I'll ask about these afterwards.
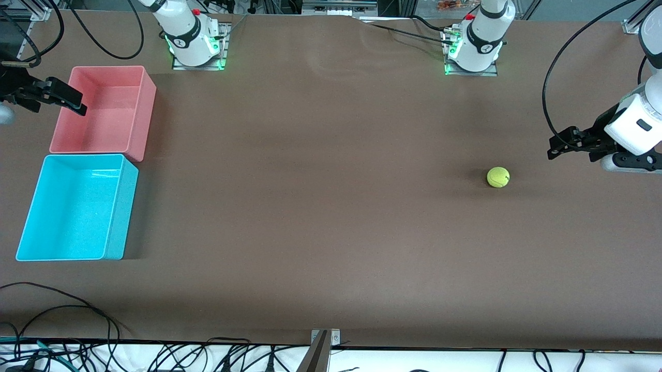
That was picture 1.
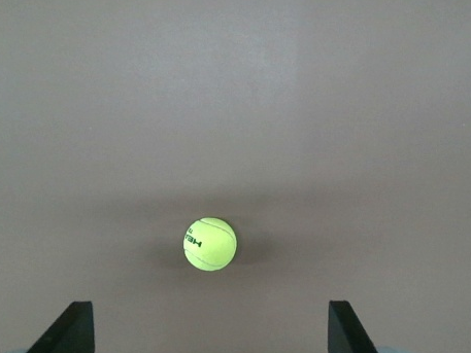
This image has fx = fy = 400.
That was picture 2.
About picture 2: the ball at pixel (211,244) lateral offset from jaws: left: 20 mm
